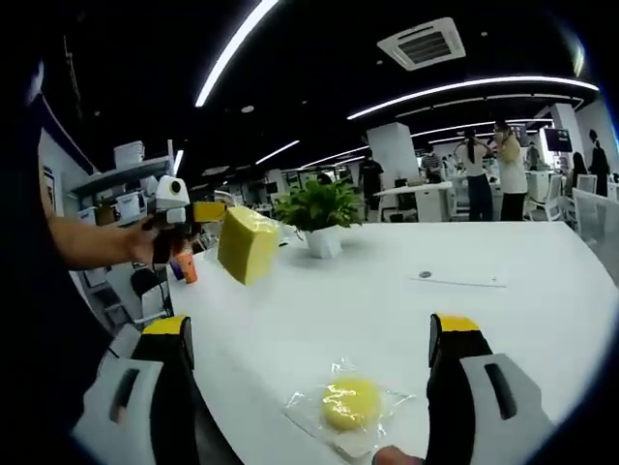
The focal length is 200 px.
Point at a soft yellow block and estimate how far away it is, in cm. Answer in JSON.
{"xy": [250, 236], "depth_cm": 23.3}
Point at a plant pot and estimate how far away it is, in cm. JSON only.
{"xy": [323, 241], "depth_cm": 85.4}
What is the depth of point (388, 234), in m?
1.08
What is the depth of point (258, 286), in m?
0.73
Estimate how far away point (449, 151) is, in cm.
491.5
